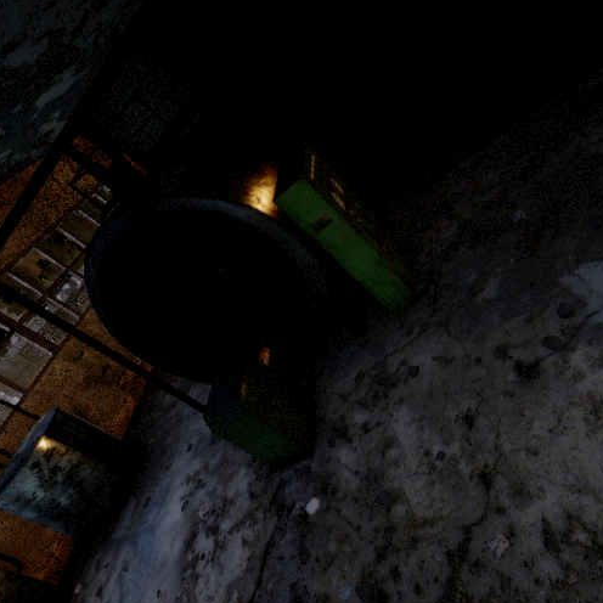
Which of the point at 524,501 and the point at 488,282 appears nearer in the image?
the point at 524,501

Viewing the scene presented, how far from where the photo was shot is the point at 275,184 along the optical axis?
542cm

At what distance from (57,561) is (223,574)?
5686 mm

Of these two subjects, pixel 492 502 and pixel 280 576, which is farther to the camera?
pixel 280 576

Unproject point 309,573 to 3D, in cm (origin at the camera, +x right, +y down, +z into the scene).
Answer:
(7, 282, 427)

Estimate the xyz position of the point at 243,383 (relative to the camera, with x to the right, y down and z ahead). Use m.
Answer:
(-0.74, 1.00, 4.94)

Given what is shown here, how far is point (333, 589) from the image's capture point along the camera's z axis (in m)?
3.98

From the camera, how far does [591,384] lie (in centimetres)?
342

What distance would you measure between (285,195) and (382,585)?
400 cm

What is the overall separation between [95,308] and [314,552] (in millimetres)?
4437

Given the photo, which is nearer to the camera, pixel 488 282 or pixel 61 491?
pixel 488 282

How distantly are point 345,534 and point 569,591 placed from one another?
6.58 feet

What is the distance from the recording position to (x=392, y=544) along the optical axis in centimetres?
383

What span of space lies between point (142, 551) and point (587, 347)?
716cm

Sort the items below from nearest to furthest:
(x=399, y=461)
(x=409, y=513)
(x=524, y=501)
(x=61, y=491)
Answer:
(x=524, y=501)
(x=409, y=513)
(x=399, y=461)
(x=61, y=491)

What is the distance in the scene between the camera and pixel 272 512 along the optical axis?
16.8 feet

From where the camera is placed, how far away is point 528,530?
10.4 ft

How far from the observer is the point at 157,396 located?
35.0ft

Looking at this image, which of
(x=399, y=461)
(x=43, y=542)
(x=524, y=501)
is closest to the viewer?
(x=524, y=501)

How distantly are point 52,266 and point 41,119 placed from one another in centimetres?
2397

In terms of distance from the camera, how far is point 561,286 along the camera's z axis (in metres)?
4.13

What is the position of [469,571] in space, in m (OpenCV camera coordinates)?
(1.32, 2.11, 3.27)

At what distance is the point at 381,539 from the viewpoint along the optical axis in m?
3.93
